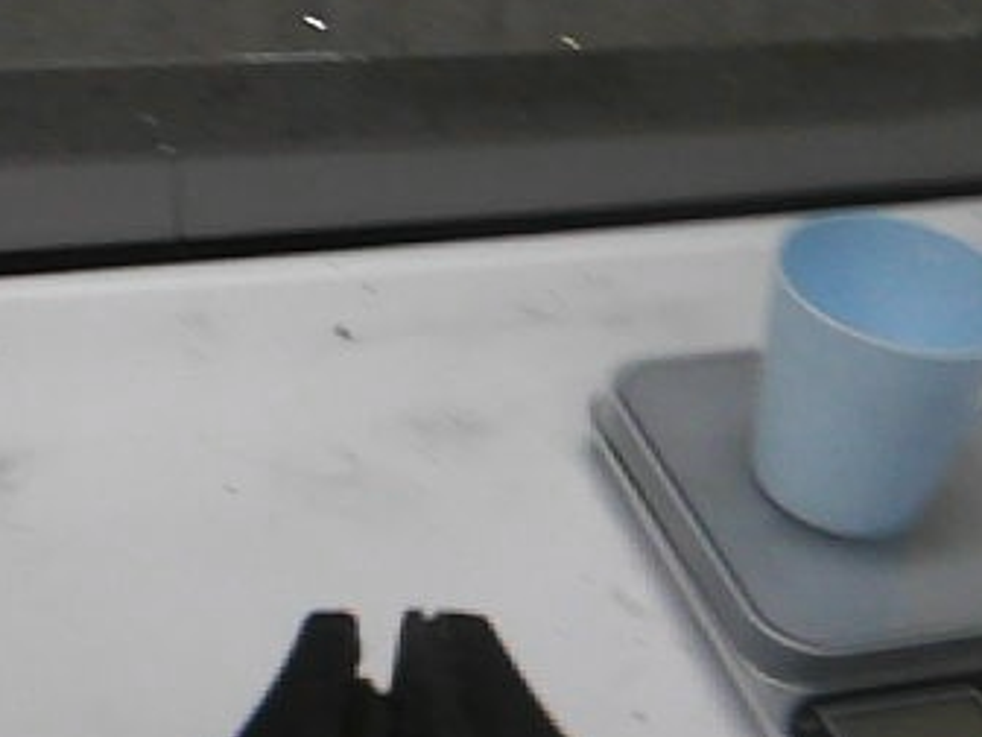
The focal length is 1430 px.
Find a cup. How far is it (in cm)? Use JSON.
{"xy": [860, 402], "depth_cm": 42.8}
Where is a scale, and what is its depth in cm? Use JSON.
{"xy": [965, 700], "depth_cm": 43.9}
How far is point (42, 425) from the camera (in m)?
0.54
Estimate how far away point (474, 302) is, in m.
0.63
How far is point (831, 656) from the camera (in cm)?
43.3
